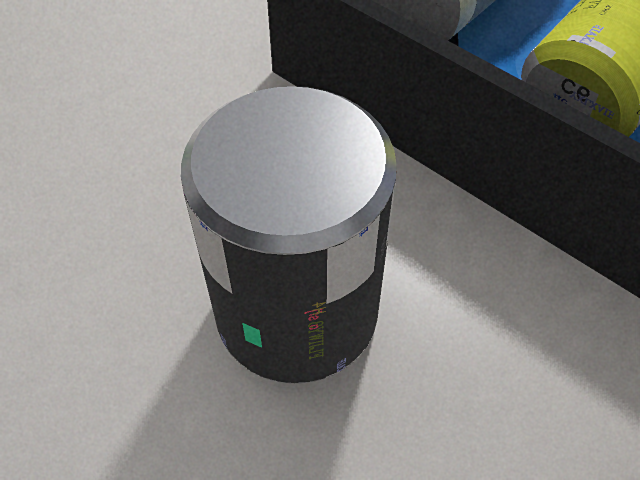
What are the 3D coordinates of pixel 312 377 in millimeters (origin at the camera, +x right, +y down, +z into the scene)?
(-3, 58, 314)

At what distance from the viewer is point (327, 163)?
24.9 centimetres

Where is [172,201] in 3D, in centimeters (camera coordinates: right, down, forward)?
(-7.5, -2.0, 37.8)

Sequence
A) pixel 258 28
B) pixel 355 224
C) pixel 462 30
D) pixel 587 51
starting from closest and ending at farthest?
pixel 355 224
pixel 587 51
pixel 462 30
pixel 258 28

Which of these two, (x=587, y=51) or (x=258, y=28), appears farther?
(x=258, y=28)

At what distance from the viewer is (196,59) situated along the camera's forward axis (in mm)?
438

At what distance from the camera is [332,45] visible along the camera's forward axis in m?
0.378

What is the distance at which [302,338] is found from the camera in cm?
28.3

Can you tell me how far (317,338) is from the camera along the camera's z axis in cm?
28.5

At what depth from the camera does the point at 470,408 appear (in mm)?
316

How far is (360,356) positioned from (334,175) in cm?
11.2

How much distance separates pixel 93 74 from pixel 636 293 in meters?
0.316

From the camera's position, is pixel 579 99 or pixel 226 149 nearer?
pixel 226 149

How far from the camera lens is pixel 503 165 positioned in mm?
350

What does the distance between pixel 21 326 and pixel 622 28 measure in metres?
0.301

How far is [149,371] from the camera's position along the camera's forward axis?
32.5 cm

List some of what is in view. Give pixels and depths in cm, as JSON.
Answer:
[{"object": "can", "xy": [291, 227], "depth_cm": 23.4}]

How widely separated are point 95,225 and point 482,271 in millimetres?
192
